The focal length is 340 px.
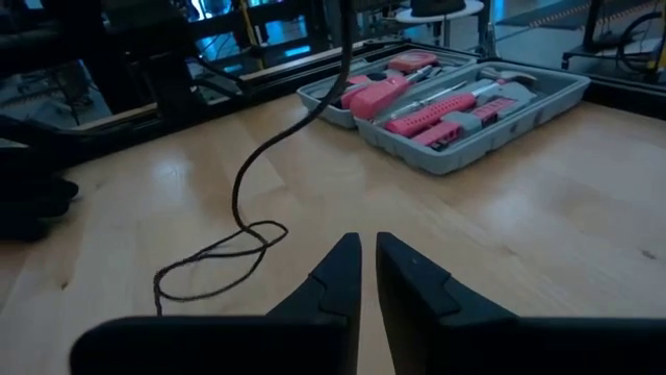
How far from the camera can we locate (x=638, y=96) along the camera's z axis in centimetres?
29.6

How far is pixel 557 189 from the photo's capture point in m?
0.235

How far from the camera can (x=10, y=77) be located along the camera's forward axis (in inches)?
27.15

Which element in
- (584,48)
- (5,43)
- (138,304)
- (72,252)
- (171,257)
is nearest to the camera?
(138,304)

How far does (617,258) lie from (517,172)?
0.304ft

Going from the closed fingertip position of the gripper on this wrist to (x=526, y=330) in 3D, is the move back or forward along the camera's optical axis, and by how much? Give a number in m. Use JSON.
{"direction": "back", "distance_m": 0.073}

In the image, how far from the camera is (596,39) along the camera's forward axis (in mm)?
2372

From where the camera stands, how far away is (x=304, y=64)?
1.828 feet

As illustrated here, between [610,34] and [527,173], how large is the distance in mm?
2883

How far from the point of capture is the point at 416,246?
213 millimetres

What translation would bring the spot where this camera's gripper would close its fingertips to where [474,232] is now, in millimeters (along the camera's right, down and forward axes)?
(77, 10, 105)

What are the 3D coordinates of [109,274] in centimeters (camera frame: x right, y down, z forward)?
(-16.1, 6.2, 23.8)

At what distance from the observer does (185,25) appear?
1.317 ft

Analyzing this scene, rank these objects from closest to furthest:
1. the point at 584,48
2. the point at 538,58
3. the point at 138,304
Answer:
the point at 138,304
the point at 584,48
the point at 538,58

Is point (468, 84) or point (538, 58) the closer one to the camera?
point (468, 84)

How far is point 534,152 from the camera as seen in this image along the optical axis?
10.81 inches

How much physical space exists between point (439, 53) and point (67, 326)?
48.2cm

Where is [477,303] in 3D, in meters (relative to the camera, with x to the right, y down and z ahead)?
(0.026, 0.021, 0.062)

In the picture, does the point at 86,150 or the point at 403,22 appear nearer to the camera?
the point at 86,150

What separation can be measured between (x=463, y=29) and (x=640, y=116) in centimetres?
315.2

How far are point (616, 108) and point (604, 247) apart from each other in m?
0.196

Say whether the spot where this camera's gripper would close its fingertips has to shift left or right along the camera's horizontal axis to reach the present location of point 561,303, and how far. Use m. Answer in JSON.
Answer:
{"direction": "right", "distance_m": 0.101}

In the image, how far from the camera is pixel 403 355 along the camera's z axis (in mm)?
78

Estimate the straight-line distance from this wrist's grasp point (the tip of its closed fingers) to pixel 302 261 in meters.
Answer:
0.117

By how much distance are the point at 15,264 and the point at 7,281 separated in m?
0.023

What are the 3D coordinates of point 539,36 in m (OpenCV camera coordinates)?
(1.841, -1.366, 3.026)

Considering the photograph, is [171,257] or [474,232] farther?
[171,257]
